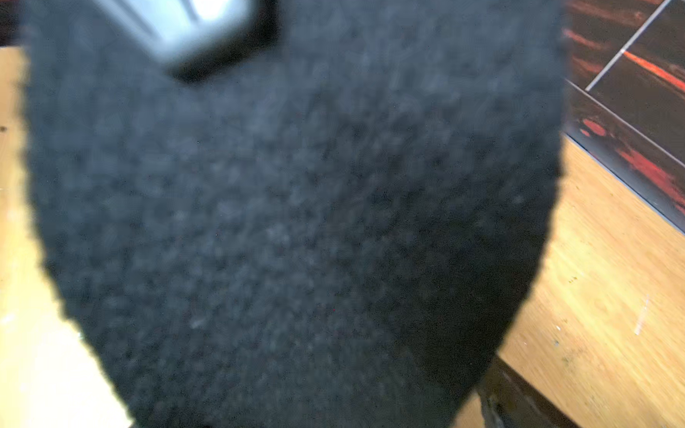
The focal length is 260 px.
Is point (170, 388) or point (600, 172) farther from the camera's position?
point (600, 172)

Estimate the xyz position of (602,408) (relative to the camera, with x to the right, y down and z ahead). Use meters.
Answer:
(0.209, 0.146, 0.205)

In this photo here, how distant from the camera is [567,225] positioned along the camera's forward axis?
29.8 cm

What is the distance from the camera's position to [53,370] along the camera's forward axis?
0.183 m

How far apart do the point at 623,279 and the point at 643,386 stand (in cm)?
9.7

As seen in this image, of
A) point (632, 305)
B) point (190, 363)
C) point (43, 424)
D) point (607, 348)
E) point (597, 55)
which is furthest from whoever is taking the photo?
point (597, 55)

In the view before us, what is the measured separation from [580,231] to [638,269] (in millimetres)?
62

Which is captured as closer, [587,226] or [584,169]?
[587,226]

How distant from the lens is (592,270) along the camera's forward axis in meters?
0.271

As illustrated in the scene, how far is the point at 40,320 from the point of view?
19.8 cm

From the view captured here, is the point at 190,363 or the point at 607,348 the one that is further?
the point at 607,348

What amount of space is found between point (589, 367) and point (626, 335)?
0.057 metres

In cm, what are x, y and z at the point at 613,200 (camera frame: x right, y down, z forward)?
(34.1, -1.5, 32.6)

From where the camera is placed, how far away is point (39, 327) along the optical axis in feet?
0.641

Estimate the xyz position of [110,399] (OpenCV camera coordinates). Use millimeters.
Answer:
(-162, 121, 178)

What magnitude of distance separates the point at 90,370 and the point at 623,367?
1.408ft

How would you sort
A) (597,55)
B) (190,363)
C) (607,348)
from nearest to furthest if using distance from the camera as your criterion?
(190,363) < (607,348) < (597,55)

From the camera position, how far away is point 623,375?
220 mm

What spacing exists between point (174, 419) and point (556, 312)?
1.007ft

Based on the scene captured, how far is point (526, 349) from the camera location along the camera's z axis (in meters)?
0.223

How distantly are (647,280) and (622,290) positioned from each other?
0.039 meters

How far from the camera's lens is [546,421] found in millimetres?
61

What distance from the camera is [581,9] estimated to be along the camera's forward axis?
347 mm
